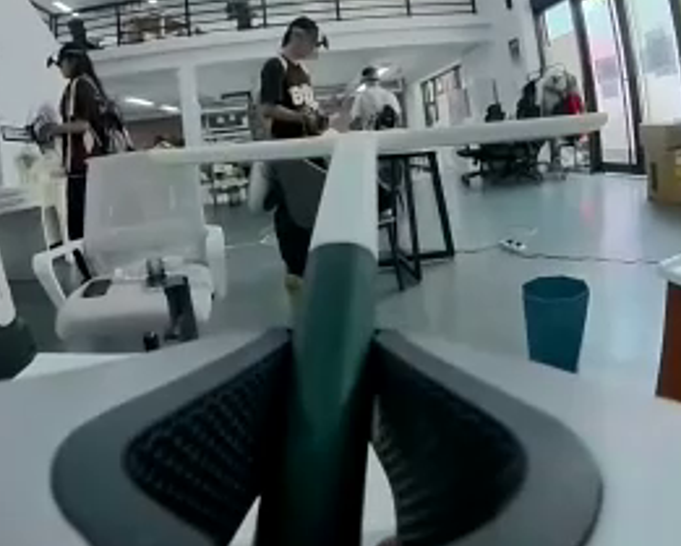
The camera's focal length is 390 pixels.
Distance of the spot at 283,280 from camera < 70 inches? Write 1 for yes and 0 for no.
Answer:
0
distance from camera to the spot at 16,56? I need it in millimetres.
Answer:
2453 millimetres
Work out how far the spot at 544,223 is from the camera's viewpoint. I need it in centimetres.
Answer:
284.7 centimetres
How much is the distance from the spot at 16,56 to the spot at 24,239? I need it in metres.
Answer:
1.644 metres
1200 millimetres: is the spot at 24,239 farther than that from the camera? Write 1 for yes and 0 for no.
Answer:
1
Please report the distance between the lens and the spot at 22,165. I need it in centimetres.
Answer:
274.1 centimetres
